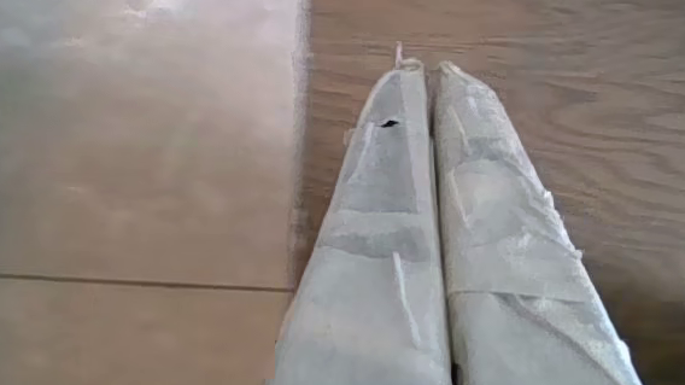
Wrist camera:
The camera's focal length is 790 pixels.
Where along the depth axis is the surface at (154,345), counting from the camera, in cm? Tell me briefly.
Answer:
The z-distance from the camera to the surface at (154,345) is 58.0 centimetres.
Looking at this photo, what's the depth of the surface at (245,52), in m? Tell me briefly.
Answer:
The camera is separated from the surface at (245,52) by 0.574 metres.
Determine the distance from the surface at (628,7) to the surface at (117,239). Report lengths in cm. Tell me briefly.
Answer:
The real-world distance between the surface at (628,7) and the surface at (117,239) is approximately 41.4 centimetres.
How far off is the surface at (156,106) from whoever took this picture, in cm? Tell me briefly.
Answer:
Relative to the camera, the surface at (156,106) sits at a depth of 57.4 centimetres.
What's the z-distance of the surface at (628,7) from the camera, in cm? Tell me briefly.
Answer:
Along the camera's viewing axis, the surface at (628,7) is 57.1 centimetres out.
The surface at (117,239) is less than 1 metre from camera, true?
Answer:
Yes.
